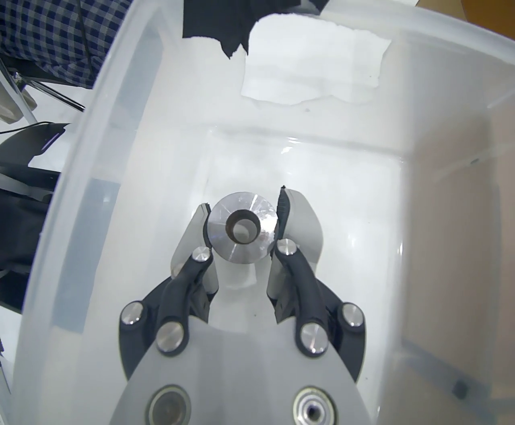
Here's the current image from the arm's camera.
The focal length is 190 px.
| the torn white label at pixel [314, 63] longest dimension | 7.1 cm |
